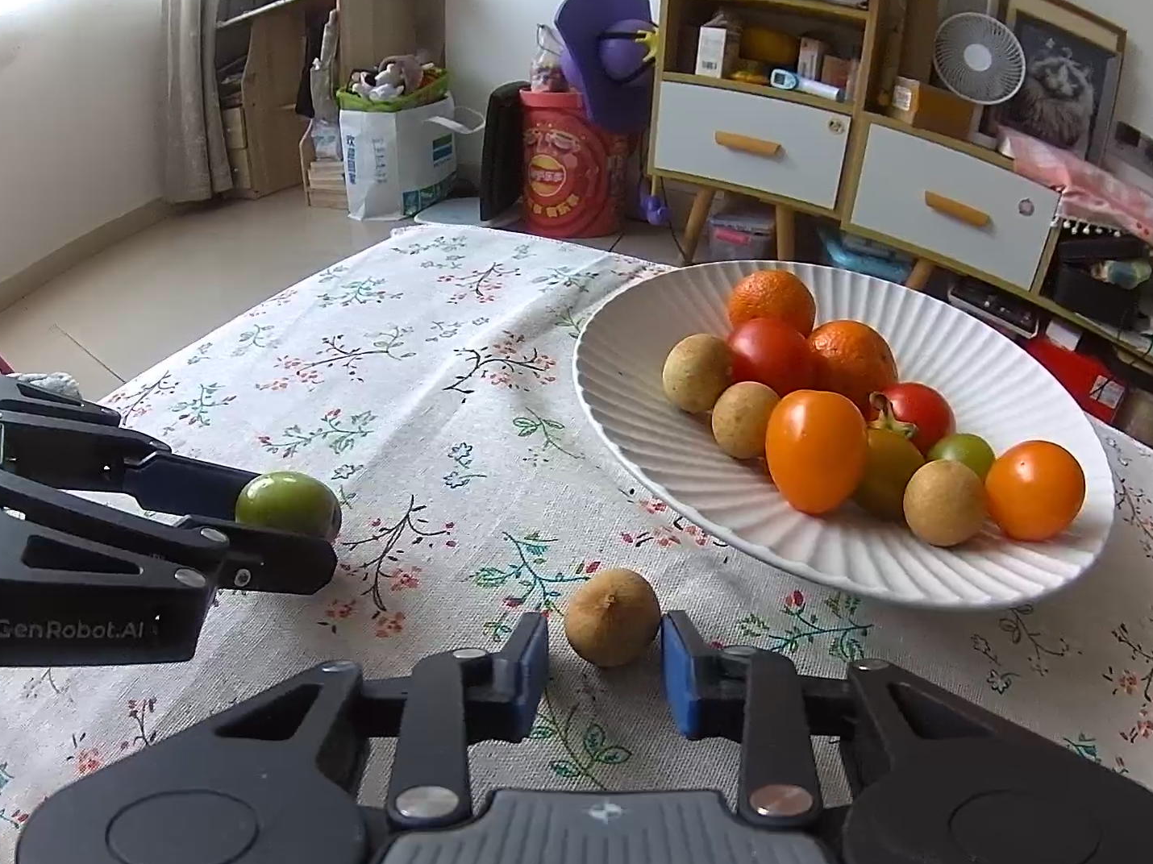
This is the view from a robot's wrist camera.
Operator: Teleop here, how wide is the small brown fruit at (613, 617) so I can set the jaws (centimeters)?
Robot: 2.6 centimeters
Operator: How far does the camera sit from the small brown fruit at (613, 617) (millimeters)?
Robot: 151 millimeters
